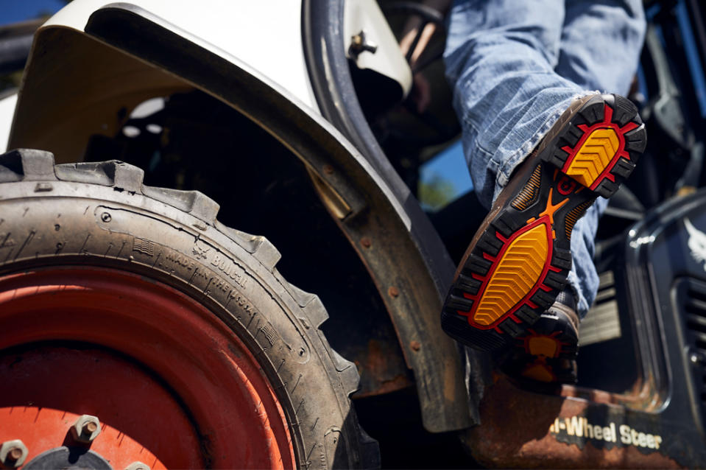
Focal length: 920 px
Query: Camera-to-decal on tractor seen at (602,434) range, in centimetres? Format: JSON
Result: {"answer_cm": 115.9}
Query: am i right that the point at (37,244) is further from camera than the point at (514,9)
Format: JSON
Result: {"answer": false}
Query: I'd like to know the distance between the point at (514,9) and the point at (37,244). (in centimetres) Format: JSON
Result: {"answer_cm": 67.0}
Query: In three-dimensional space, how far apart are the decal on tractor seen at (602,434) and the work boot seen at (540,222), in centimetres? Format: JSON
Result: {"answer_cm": 35.3}
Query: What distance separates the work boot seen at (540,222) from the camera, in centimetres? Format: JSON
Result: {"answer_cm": 95.7}
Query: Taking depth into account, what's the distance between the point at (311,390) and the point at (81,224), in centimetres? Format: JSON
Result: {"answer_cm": 29.2}
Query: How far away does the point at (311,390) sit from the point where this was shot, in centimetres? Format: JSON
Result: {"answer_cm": 96.8}
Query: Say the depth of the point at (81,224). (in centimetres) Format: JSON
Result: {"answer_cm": 87.7}
